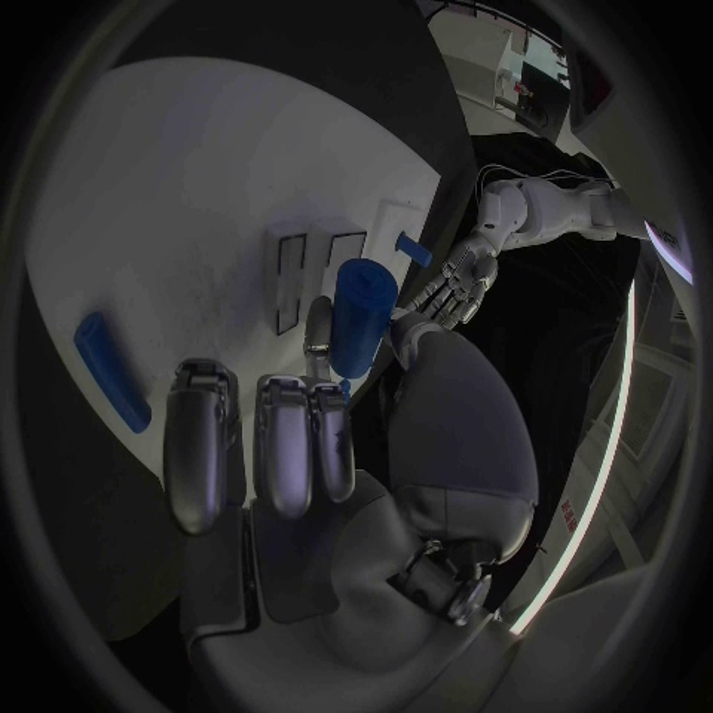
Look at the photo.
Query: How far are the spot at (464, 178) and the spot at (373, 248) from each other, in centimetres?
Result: approx. 37.0 centimetres
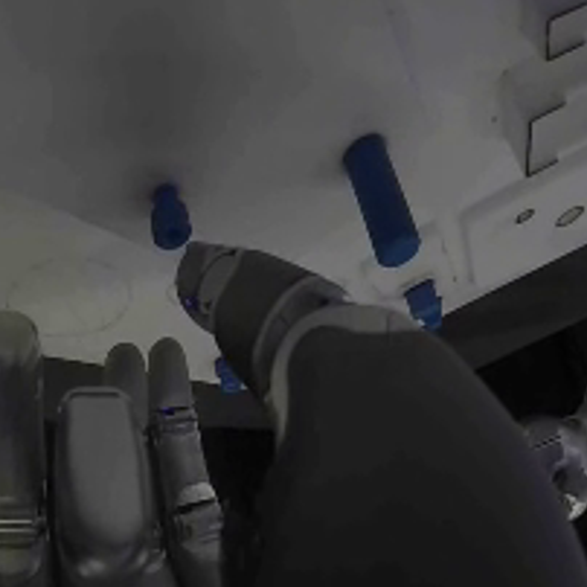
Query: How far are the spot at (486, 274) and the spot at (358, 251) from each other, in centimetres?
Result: approx. 14.3 centimetres
